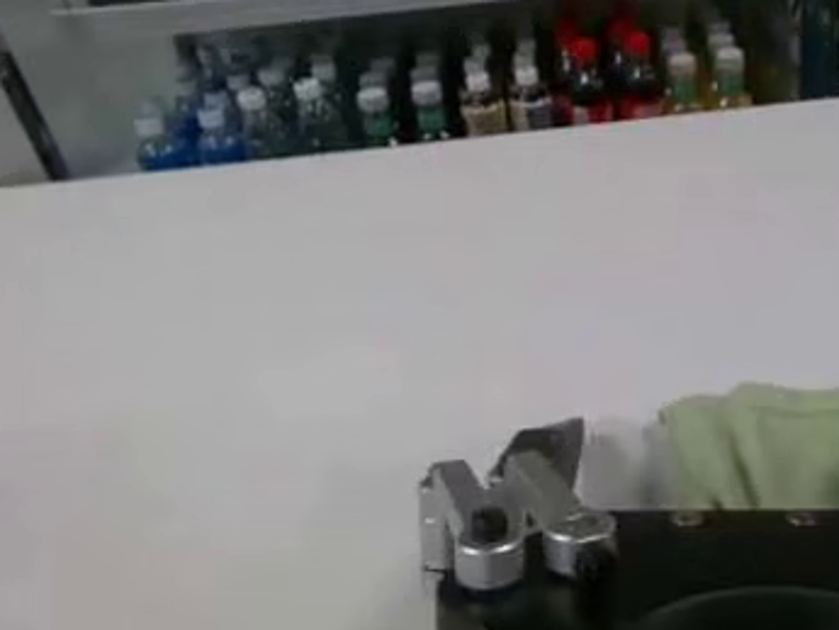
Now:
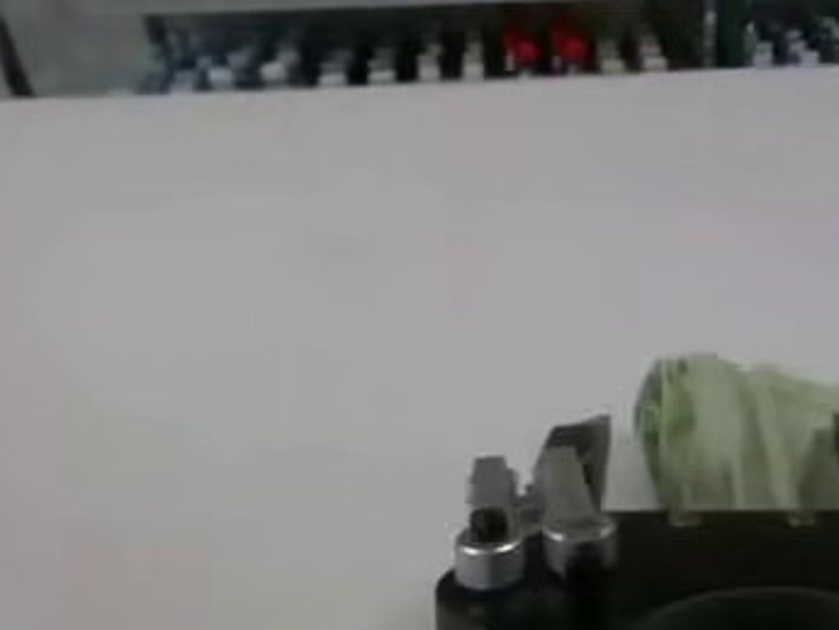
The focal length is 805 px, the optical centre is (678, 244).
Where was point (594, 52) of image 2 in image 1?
[659, 46]
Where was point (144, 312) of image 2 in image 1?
out of view
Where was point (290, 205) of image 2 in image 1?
[293, 374]
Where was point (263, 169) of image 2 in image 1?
[259, 302]
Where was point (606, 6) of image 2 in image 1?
out of view
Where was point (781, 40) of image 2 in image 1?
out of view
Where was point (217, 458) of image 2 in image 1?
out of view
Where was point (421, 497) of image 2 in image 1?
out of view
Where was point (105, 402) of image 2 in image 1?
out of view
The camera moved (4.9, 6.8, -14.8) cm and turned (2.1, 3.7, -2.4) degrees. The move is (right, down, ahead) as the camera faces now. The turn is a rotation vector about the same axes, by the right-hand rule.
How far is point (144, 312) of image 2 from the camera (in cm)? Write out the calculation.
Match in image 1: out of view, so can't triangulate
Estimated depth ≈ 33.0 cm
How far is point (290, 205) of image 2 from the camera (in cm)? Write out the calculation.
Match in image 1: (293, 374)
Lens distortion: small
Corrected for the turn = (293, 374) rotated by (-2.1, -3.7, 2.4) degrees = (218, 391)
Shift in y = 391 - 205 = 186 px
Pixels from centre = 391 - 244 = 147 px
Depth = (focal length · move down - pixels from centre · move ahead) / shift = (805 · 6.8 - 147 · (-14.8)) / 186 = (5474 - (-2175.6)) / 186 = 7649.6 / 186 = 41.1 cm
